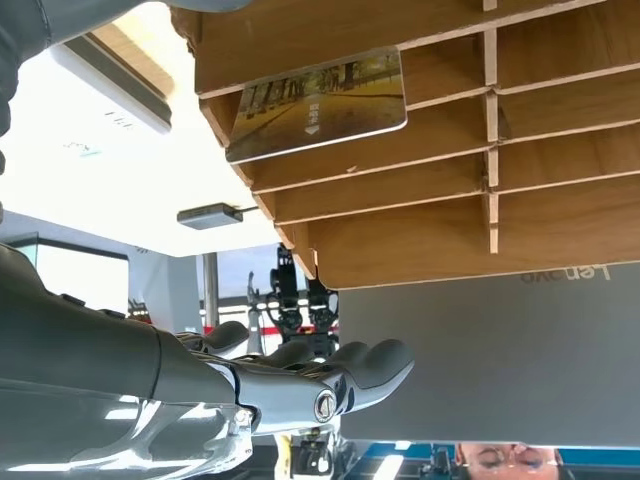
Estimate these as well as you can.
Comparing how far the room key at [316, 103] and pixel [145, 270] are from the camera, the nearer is the room key at [316, 103].
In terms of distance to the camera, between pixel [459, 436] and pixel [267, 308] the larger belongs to pixel [267, 308].
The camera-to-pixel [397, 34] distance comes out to fourteen centimetres.
